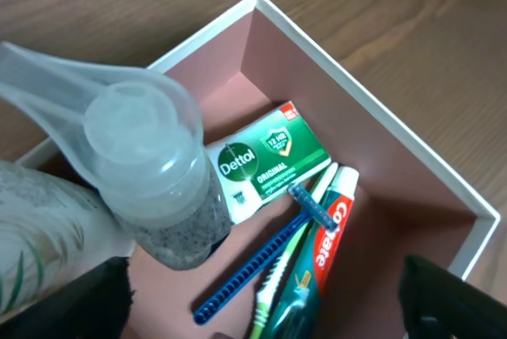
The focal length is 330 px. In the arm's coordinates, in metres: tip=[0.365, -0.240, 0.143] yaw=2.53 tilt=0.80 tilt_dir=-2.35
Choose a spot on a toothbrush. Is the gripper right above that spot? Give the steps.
Toothbrush: at (266, 294)
Going straight down, the gripper lands at: (219, 271)
Gap right in the image ≈ 0.031 m
Gap up in the image ≈ -0.015 m
Image right, in the arm's axes = (cos(yaw), sin(yaw)) = (cos(2.53), sin(2.53)) = (-0.819, 0.574)
Image up, in the arm's axes = (-sin(yaw), cos(yaw)) = (-0.574, -0.819)
Move = gap right * image right + gap up * image up = 0.031 * (-0.819, 0.574) + (-0.015) * (-0.574, -0.819) = (-0.017, 0.030) m
Target = tip + move = (0.365, -0.240) + (-0.017, 0.030) = (0.348, -0.210) m
Distance to move = sqrt((-0.017)^2 + 0.030^2) = 0.034 m
Lined up (within 0.02 m)? 0.034 >= 0.02, so no
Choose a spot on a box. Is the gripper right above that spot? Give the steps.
Box: at (249, 64)
Going straight down, the gripper lands at: (219, 271)
Gap right in the image ≈ 0.014 m
Gap up in the image ≈ 0.151 m
Image right, in the arm's axes = (cos(yaw), sin(yaw)) = (cos(2.53), sin(2.53)) = (-0.819, 0.574)
Image up, in the arm's axes = (-sin(yaw), cos(yaw)) = (-0.574, -0.819)
Move = gap right * image right + gap up * image up = 0.014 * (-0.819, 0.574) + 0.151 * (-0.574, -0.819) = (-0.098, -0.116) m
Target = tip + move = (0.365, -0.240) + (-0.098, -0.116) = (0.267, -0.356) m
Distance to move = sqrt((-0.098)^2 + (-0.116)^2) = 0.152 m
Lined up (within 0.02 m)? 0.152 >= 0.02, so no
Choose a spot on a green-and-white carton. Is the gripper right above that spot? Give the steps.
Green-and-white carton: at (272, 155)
Going straight down, the gripper lands at: (219, 271)
Gap right in the image ≈ 0.031 m
Gap up in the image ≈ 0.077 m
Image right, in the arm's axes = (cos(yaw), sin(yaw)) = (cos(2.53), sin(2.53)) = (-0.819, 0.574)
Image up, in the arm's axes = (-sin(yaw), cos(yaw)) = (-0.574, -0.819)
Move = gap right * image right + gap up * image up = 0.031 * (-0.819, 0.574) + 0.077 * (-0.574, -0.819) = (-0.070, -0.045) m
Target = tip + move = (0.365, -0.240) + (-0.070, -0.045) = (0.295, -0.285) m
Distance to move = sqrt((-0.070)^2 + (-0.045)^2) = 0.083 m
Lined up (within 0.02 m)? 0.083 >= 0.02, so no
